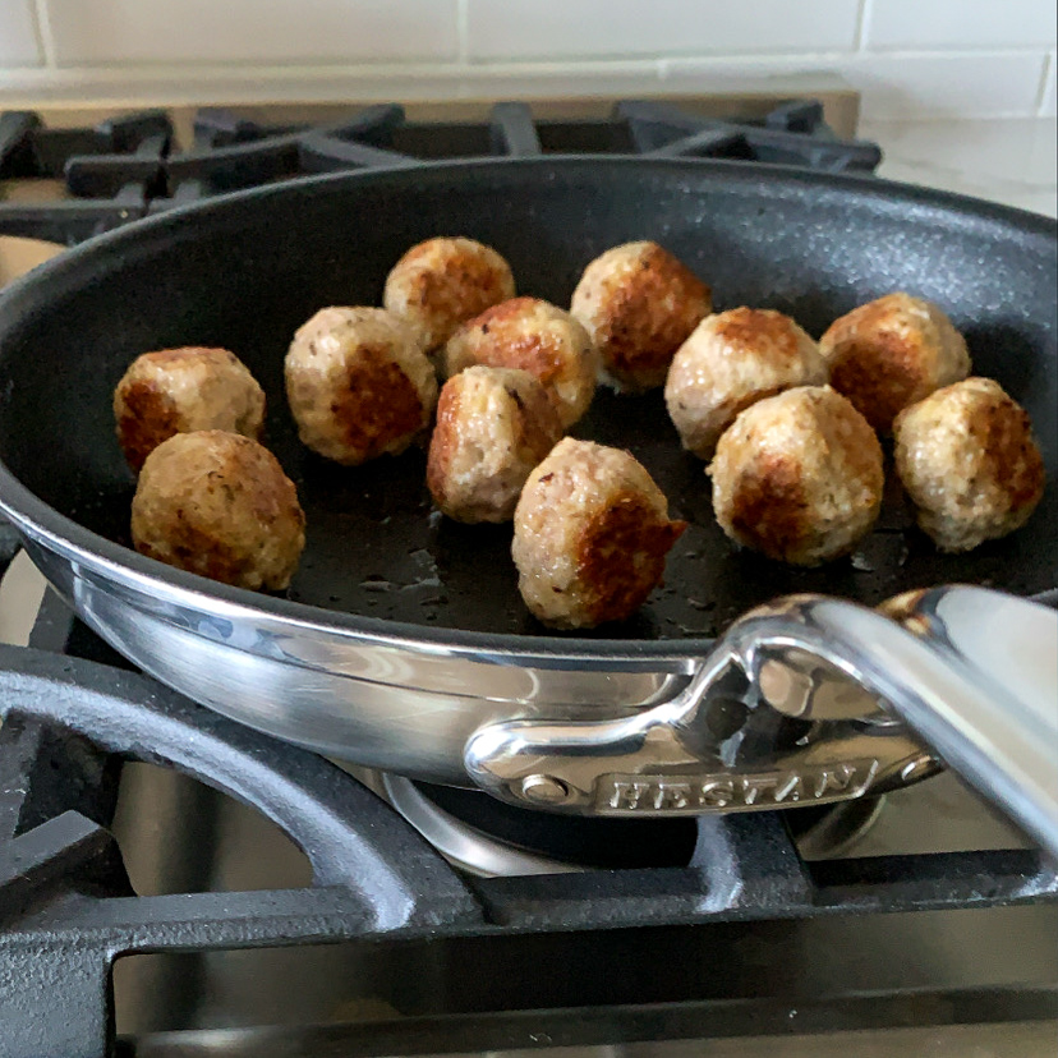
What's the actual width across the meatball at pixel 590,537? Answer in centimeters. Return JSON.
Answer: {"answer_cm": 3.3}
How far does the meatball at pixel 590,537 lie from the point of view of this shot? Answer in centimeters. Return JSON.
Answer: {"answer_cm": 37.3}
